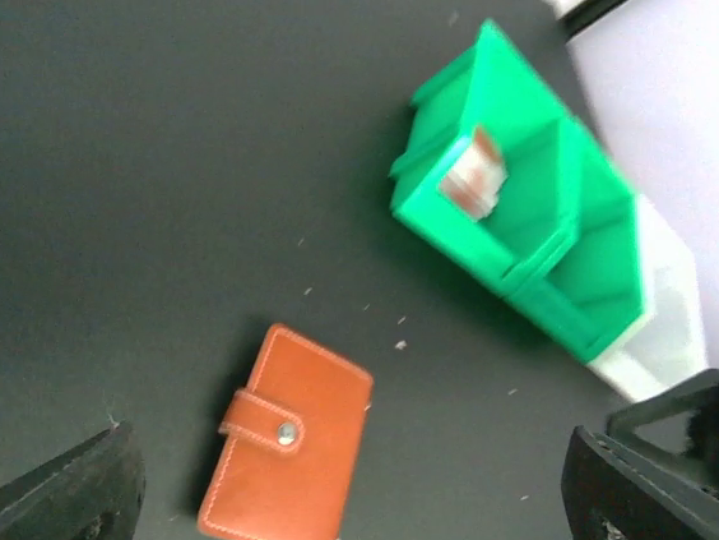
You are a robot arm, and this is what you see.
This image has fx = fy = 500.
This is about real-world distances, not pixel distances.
The spot at [301, 213] and the spot at [79, 377] sit about 0.162m from each other.
Weighing the spot at [79, 377] against the spot at [212, 301] for camera distance, the nearer is the spot at [79, 377].
Seen from the camera, the spot at [301, 213] lies at a depth of 0.324m.
Depth-wise, of the spot at [518, 350] and the spot at [273, 160], the nearer is the spot at [273, 160].
The photo places the spot at [358, 480] at a depth of 0.288m.
Measured point to point, the spot at [474, 252] and the spot at [212, 301] are 0.198m apart.
In this image, the depth of the spot at [474, 252] is roughly 0.373m.
